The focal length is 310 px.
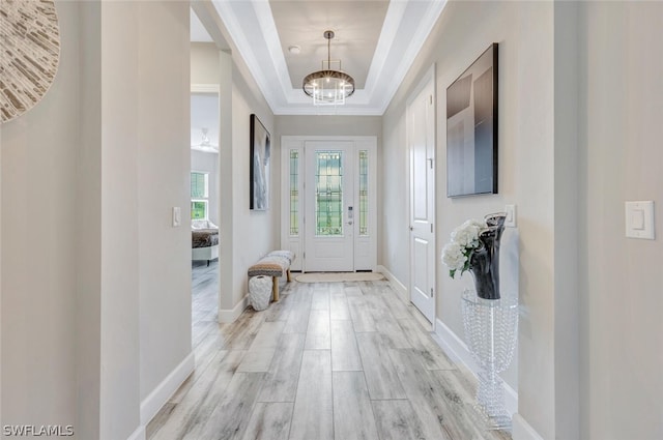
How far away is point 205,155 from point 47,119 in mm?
8685

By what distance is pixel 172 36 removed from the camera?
1.93 m

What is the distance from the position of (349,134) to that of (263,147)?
172cm

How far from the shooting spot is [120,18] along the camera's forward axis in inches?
50.7

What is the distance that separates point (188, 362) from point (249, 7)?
9.77 feet

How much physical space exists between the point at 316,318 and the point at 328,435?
171cm

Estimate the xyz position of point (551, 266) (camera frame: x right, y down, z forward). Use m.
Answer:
(0.93, 0.20, 1.31)

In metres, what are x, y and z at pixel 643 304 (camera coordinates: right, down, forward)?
(1.06, 0.29, 1.05)

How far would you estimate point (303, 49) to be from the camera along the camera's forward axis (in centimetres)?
370

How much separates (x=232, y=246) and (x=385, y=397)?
2047 mm

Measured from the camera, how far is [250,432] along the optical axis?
5.11ft

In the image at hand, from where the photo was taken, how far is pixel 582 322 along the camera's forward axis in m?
1.28

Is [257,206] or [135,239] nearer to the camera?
[135,239]

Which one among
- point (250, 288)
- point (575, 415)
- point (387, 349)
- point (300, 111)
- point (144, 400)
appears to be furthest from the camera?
point (300, 111)

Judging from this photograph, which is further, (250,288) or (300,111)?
(300,111)

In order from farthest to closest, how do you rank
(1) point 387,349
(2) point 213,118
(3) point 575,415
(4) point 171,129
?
1. (2) point 213,118
2. (1) point 387,349
3. (4) point 171,129
4. (3) point 575,415

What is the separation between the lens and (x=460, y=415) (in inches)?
66.1

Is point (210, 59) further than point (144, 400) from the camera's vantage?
Yes

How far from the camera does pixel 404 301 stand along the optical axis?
3766 mm

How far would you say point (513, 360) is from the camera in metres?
1.68

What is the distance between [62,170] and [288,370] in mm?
1755

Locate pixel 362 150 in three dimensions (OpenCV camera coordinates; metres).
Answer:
(0.55, -1.24, 5.54)

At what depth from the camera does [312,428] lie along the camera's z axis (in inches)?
62.4
